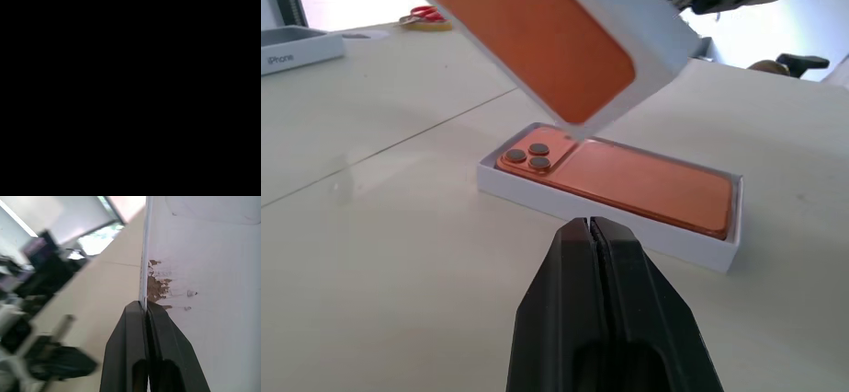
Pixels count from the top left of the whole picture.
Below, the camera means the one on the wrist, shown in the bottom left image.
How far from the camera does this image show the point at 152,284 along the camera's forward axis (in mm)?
115

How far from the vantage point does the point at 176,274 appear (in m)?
0.121

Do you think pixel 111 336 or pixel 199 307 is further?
pixel 199 307

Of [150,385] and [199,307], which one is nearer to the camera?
[150,385]

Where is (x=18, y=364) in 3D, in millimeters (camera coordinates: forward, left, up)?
(209, 139, -87)

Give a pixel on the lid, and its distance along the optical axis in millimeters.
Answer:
(207, 301), 123 millimeters

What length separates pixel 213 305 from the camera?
12.3cm

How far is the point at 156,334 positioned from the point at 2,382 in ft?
0.955

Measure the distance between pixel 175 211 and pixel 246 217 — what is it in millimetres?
59

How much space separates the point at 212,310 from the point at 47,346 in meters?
0.193

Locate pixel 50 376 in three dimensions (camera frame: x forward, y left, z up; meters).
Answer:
(0.211, 0.099, -0.102)

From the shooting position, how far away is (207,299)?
0.123 meters

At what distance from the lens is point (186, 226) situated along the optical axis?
12.6 centimetres

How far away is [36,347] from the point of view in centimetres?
20.9

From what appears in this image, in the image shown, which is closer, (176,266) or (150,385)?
(150,385)

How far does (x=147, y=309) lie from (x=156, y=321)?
0.010 meters

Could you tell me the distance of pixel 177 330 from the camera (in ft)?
0.230

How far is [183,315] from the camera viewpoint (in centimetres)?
12.0
